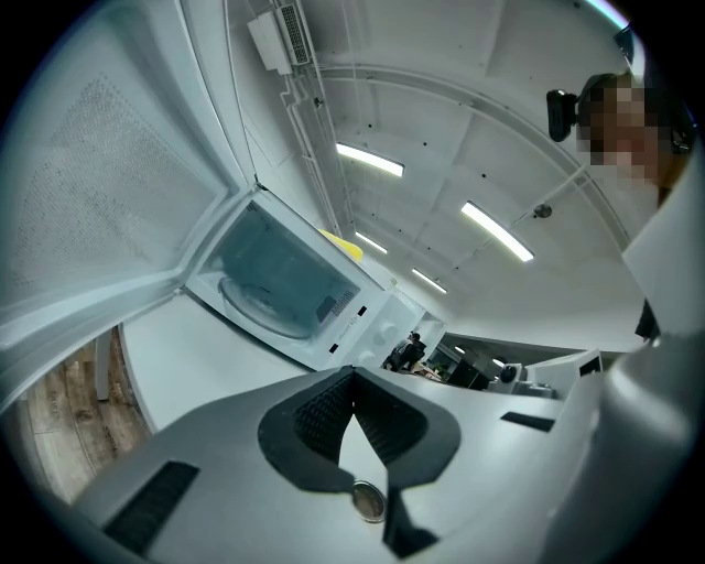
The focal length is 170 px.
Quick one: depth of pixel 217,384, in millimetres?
153 mm
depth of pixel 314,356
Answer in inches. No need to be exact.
13 in
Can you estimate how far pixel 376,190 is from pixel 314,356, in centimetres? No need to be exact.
451 cm
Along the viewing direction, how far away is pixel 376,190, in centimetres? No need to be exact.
399 cm
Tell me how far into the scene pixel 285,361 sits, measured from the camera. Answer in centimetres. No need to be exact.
31 cm
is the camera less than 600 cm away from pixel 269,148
yes
